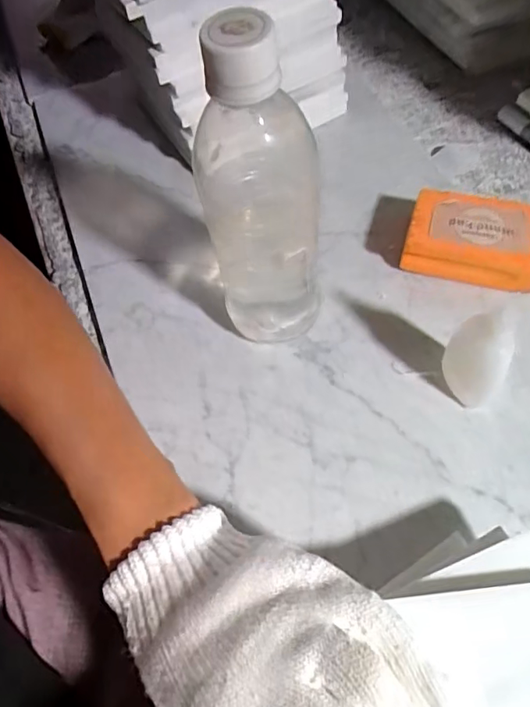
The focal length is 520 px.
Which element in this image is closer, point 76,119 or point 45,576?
point 45,576

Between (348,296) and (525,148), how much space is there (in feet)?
0.697

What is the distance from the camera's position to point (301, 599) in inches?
8.70

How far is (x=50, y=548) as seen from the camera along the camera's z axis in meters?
0.383

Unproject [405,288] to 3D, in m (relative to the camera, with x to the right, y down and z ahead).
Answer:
(0.101, -0.047, 0.376)

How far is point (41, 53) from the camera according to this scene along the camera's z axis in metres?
0.571

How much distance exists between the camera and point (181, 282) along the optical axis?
0.400 meters

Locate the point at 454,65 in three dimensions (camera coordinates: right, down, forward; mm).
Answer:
(181, -275, 490)

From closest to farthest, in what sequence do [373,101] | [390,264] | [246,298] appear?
[246,298]
[390,264]
[373,101]

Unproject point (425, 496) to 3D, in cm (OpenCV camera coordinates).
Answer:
(9.3, 8.3, 31.1)

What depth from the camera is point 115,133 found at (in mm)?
487

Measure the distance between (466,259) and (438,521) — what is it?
174 mm

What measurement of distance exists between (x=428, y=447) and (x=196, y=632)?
176 mm

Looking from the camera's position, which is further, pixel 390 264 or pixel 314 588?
pixel 390 264

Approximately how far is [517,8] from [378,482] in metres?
0.413

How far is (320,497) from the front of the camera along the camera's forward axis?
31.5 cm

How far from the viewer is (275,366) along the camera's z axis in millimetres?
357

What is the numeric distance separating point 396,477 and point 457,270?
15.1 cm

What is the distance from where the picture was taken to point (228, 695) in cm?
19.7

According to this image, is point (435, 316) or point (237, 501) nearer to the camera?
point (237, 501)

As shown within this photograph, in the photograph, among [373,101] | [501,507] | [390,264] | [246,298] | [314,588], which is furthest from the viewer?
[373,101]

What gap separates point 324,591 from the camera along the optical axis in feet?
0.744

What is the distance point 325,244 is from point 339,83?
0.154 meters
